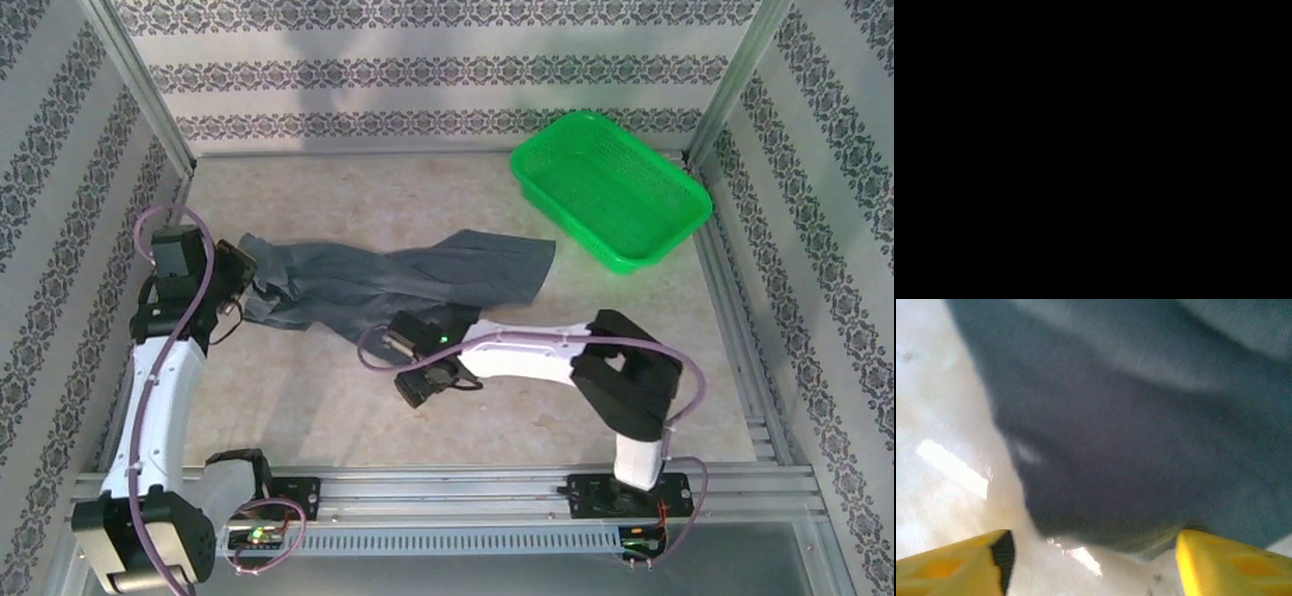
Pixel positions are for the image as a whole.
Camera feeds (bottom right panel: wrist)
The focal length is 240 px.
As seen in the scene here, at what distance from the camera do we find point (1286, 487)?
0.106m

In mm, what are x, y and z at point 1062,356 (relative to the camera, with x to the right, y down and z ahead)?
(-12, -36, 93)

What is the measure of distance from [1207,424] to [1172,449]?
0.058 ft

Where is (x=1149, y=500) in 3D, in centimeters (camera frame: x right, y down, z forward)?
(2.4, 2.2, 10.4)

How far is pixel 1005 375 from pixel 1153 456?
0.067 m

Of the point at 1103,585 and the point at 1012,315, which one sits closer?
the point at 1012,315

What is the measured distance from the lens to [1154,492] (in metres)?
0.103

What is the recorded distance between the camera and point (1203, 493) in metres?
0.105

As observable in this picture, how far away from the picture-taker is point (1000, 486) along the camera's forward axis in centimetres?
10.0

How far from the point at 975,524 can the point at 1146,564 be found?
0.077 meters

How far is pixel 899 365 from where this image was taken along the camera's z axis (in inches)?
3.59

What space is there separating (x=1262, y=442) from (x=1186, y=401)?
38mm

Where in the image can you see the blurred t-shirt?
[1143,423]

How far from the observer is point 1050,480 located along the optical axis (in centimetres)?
10.0

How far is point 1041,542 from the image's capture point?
105 millimetres

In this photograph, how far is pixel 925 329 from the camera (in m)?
0.090
